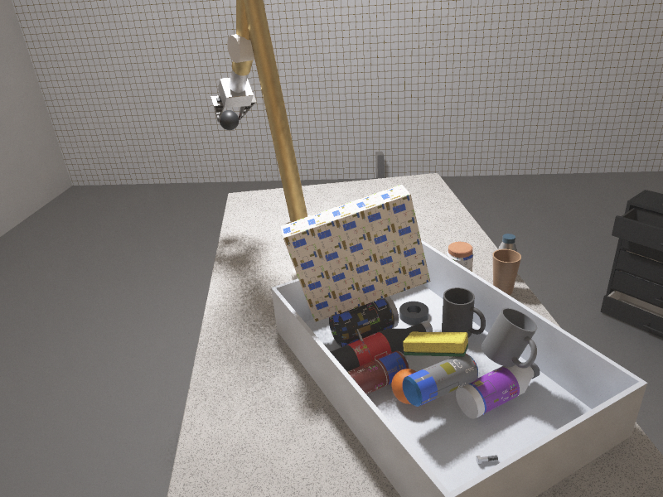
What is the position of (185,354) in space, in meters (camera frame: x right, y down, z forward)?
(-0.644, 0.469, 2.279)

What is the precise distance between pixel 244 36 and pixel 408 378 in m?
0.804

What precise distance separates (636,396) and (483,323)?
313 millimetres

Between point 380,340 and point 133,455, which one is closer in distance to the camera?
point 380,340

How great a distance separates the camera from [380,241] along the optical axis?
102.9cm

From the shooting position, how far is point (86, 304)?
268.7 cm

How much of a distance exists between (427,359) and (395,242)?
256 millimetres

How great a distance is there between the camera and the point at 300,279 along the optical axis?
103.3 cm

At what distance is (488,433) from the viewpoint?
2.952 ft

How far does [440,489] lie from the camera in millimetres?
681

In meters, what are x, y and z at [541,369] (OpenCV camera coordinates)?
(0.414, 0.237, 1.019)

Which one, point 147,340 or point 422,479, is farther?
point 147,340

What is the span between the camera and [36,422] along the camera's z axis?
1.982m

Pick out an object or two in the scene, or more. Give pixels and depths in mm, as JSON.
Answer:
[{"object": "mug", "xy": [510, 339], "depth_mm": 922}, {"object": "can", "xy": [379, 371], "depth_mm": 984}, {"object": "jar", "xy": [364, 320], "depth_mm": 1089}]

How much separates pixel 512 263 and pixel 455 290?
0.176 meters

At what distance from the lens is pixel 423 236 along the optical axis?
1.555 meters

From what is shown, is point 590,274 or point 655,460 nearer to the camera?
point 655,460

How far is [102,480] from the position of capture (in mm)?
1734
